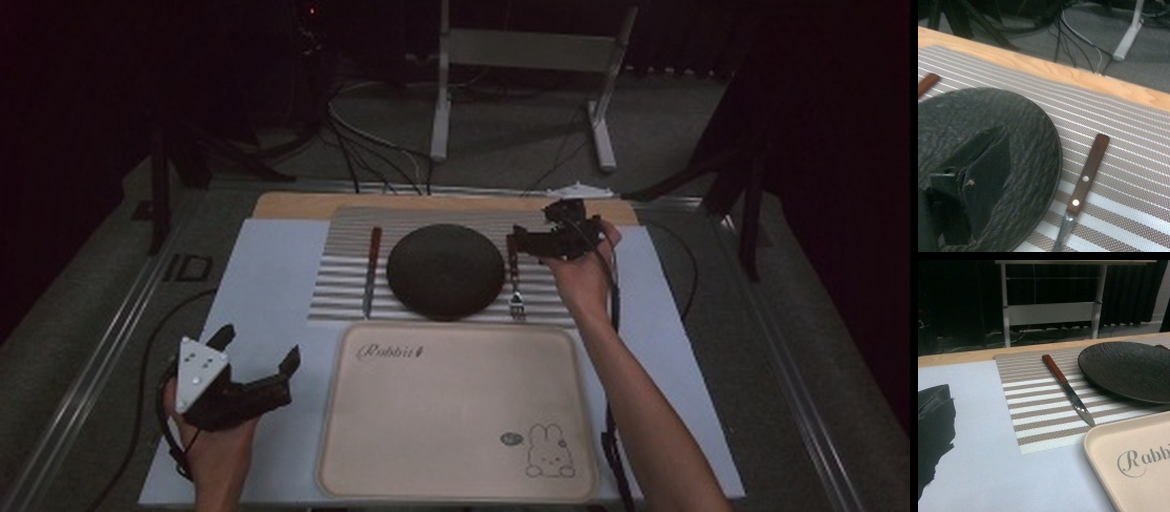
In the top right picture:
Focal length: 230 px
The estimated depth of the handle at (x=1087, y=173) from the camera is 23.7 cm.
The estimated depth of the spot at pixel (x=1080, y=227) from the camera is 21.4 cm.
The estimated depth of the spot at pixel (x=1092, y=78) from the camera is 36.6 cm.
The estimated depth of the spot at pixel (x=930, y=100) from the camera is 30.1 cm.
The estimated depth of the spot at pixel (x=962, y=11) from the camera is 141.0 cm.
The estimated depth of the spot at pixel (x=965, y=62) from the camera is 39.2 cm.
